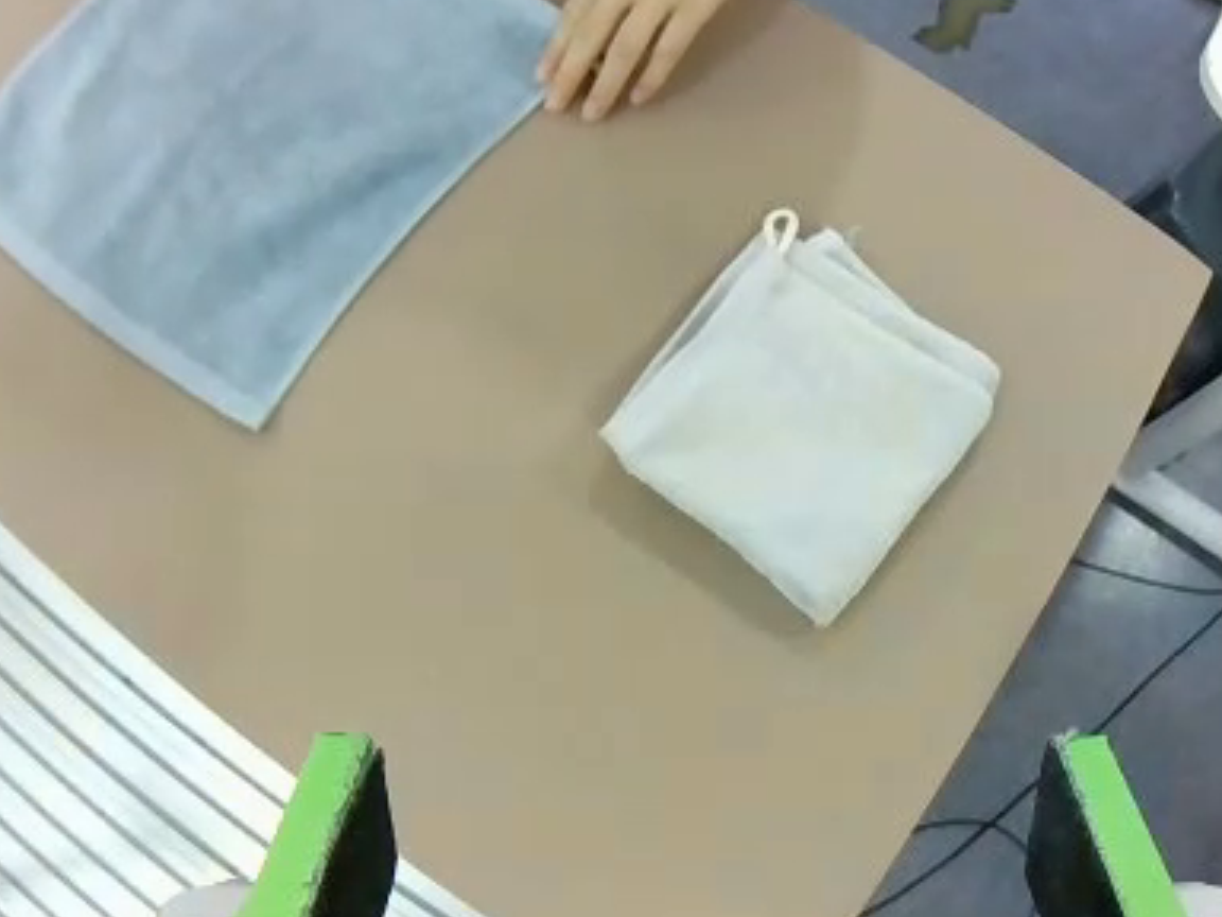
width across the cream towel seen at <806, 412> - 0.173 m
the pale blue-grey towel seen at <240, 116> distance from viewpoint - 0.704 m
